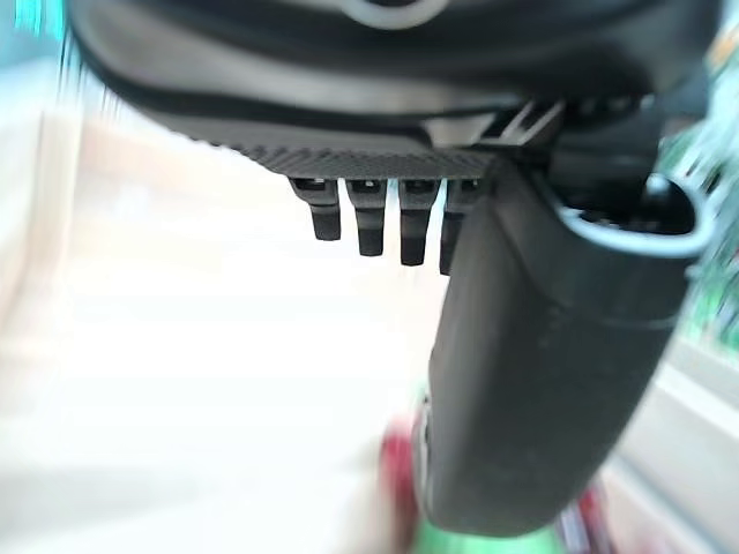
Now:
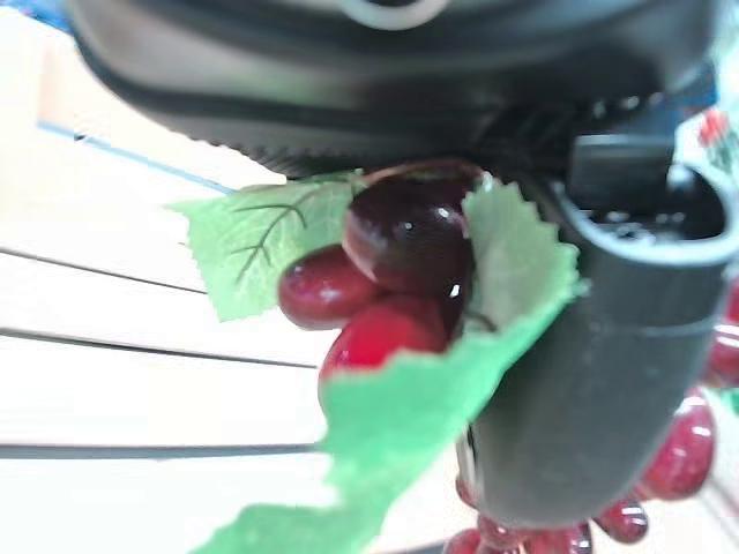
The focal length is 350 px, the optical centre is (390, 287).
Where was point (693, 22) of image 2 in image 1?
on the gripper
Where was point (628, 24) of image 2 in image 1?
on the gripper
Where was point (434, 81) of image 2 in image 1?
on the gripper
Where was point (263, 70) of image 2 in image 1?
on the gripper
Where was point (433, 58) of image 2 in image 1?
on the gripper
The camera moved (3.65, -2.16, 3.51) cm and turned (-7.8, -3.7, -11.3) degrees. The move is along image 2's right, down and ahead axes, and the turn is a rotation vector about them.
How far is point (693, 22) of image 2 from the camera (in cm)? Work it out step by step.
In image 1: it moves with the camera, so can't triangulate
Depth by eye ≈ 4.0 cm
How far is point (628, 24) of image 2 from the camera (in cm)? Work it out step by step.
In image 1: it moves with the camera, so can't triangulate
Depth by eye ≈ 4.0 cm
